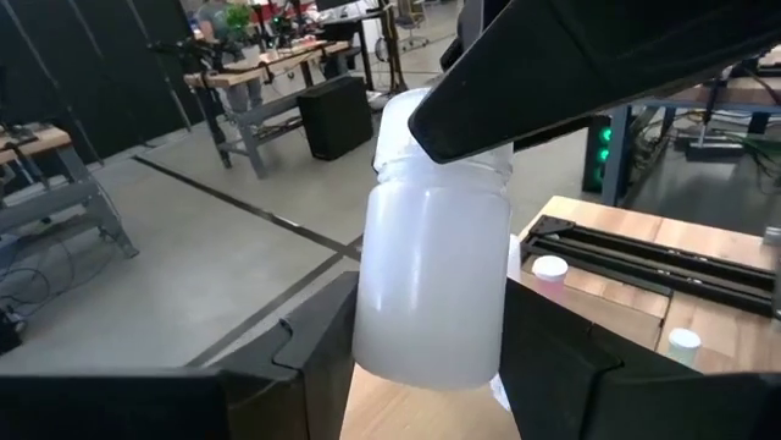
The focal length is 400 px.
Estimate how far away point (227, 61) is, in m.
3.25
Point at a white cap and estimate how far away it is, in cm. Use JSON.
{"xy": [549, 268], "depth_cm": 32.8}
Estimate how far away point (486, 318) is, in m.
0.09
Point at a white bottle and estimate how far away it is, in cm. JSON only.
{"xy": [427, 341], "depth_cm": 8.2}
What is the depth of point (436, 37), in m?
5.84
